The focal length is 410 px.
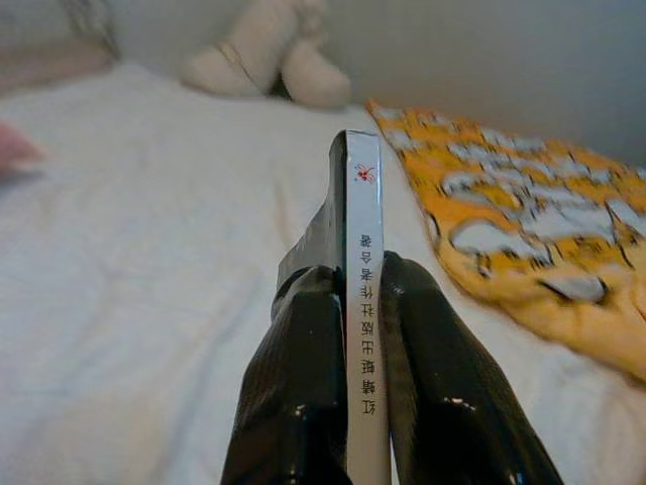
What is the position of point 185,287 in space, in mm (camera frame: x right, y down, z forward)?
(-125, 44, 377)

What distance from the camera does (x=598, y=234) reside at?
0.645m

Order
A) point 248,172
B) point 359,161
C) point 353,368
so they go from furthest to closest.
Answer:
point 248,172
point 359,161
point 353,368

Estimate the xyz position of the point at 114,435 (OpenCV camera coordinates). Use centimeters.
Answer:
(-13.0, 12.4, 25.9)

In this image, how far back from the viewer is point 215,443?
269 mm

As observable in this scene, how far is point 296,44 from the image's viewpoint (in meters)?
1.110

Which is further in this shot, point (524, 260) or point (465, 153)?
point (465, 153)

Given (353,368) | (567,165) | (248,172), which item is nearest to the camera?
(353,368)

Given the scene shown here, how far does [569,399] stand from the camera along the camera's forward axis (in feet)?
1.143

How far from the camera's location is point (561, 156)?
3.648ft

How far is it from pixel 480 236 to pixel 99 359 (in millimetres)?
475

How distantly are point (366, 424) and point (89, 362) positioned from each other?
11.12 inches

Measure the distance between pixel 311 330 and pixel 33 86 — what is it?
1.052m

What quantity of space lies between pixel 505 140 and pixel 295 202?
32.57 inches

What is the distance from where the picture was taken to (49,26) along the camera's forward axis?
37.95 inches

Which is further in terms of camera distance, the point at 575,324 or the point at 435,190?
the point at 435,190

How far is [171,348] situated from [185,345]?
11mm

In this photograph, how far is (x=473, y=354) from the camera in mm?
65

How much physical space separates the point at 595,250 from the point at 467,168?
32.0 cm

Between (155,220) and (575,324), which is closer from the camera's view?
(575,324)

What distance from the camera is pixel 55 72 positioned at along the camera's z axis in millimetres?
947

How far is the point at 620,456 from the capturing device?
315 mm

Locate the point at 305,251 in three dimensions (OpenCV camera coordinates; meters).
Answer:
(-0.007, 0.005, 0.166)
